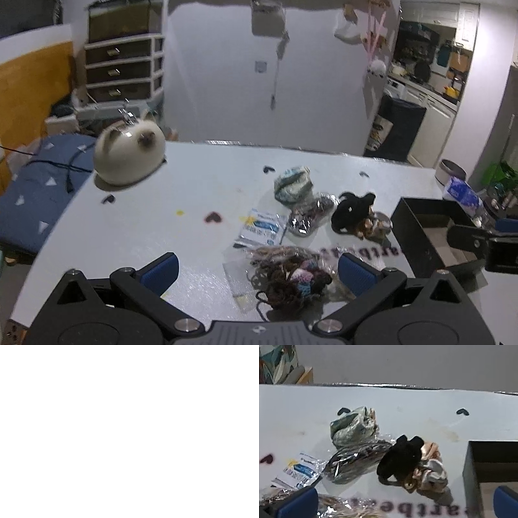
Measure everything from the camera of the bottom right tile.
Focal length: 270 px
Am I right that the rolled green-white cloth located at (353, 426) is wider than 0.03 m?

Yep

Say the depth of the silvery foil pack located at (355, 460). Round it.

0.43 m

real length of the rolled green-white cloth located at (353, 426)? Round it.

0.09 m

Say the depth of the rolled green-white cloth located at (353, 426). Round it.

0.47 m

